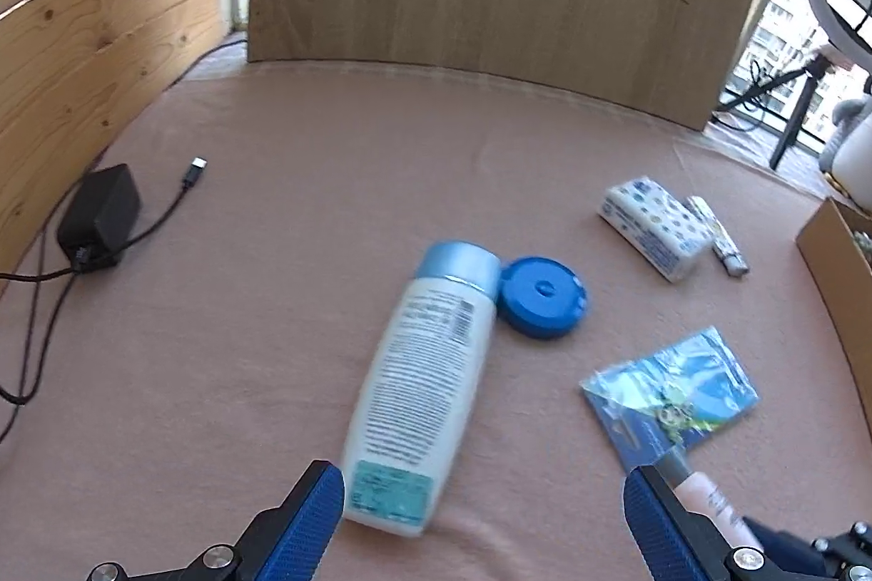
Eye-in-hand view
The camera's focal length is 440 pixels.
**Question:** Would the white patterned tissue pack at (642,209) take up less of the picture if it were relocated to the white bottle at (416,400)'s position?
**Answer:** no

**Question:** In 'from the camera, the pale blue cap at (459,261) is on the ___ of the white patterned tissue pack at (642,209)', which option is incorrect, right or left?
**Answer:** right

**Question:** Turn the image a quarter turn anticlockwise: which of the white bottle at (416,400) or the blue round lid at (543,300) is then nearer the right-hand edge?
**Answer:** the white bottle

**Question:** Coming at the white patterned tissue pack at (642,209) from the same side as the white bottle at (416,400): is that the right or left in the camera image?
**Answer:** left

